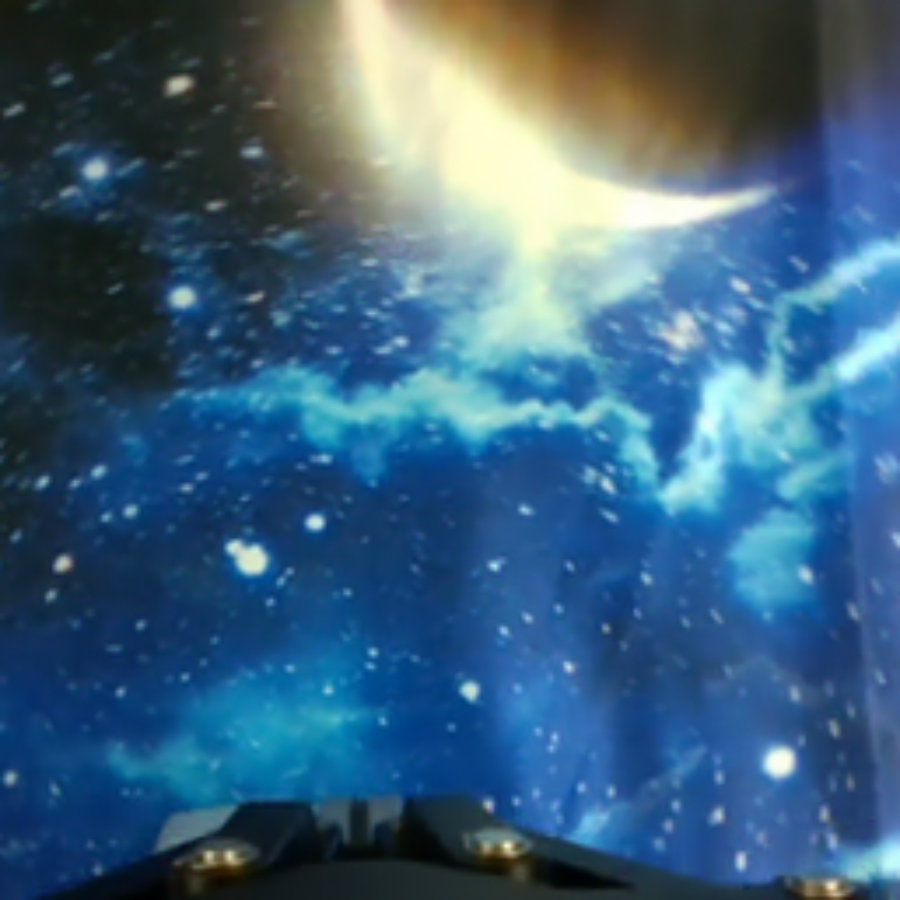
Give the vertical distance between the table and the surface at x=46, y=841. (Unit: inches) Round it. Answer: 0
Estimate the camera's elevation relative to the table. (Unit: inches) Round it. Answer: 16
